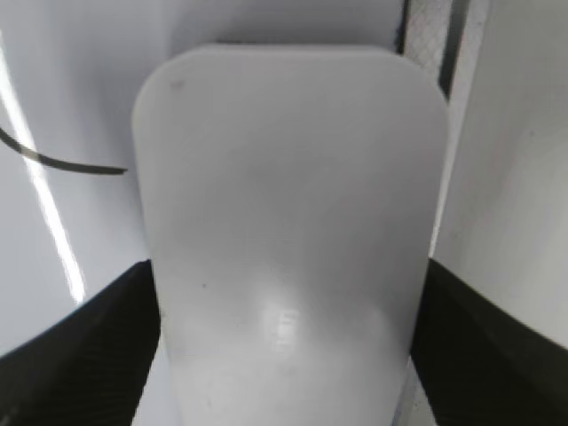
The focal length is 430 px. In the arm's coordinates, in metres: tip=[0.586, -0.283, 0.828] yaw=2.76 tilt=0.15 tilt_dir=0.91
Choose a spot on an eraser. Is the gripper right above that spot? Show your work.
Eraser: at (288, 231)
Spot straight below the gripper: (281, 288)
Error right in the picture ≈ 0.002 m
Error up in the picture ≈ 0.033 m
Picture right, in the arm's axes = (cos(yaw), sin(yaw)) = (cos(2.76), sin(2.76)) = (-0.928, 0.372)
Picture up, in the arm's axes = (-sin(yaw), cos(yaw)) = (-0.372, -0.928)
Move = error right · picture right + error up · picture up = 0.002 · (-0.928, 0.372) + 0.033 · (-0.372, -0.928) = (-0.014, -0.030) m
New position = tip + move = (0.586, -0.283) + (-0.014, -0.030) = (0.572, -0.313) m
Distance to move = √((-0.014)² + (-0.030)²) = 0.033 m
Lined up (within 0.02 m)? 0.033 ≥ 0.02, so no
